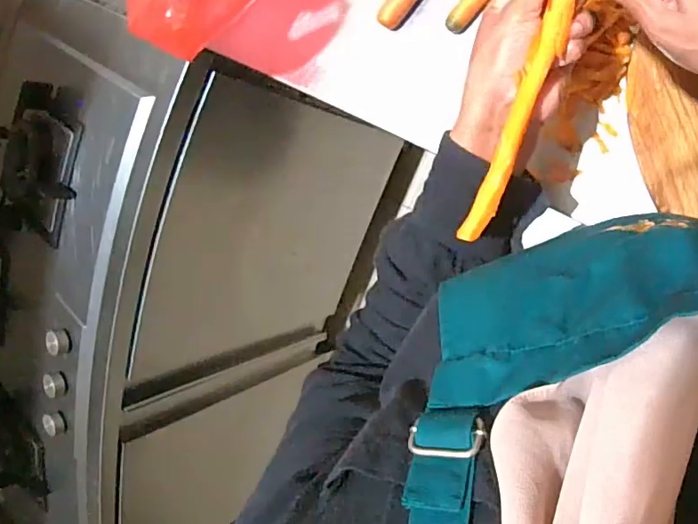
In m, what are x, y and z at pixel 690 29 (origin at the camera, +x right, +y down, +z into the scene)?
(0.174, -0.125, 0.229)

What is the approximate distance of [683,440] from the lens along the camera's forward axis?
0.15 m

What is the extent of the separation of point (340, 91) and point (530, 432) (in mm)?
415

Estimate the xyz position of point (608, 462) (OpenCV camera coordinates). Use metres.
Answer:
(0.080, 0.068, 0.156)

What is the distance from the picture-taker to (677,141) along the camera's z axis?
365mm

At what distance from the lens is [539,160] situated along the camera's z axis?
0.44 m

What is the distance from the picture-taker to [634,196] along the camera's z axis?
391mm

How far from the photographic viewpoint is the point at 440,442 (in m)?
0.21

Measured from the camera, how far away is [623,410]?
0.17 metres

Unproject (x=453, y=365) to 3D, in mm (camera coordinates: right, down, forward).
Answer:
(45, 46, 240)

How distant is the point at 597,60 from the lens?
15.62 inches

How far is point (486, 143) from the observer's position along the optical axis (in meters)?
0.31

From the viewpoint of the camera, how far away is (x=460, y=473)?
0.19m

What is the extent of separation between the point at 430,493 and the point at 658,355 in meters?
0.10
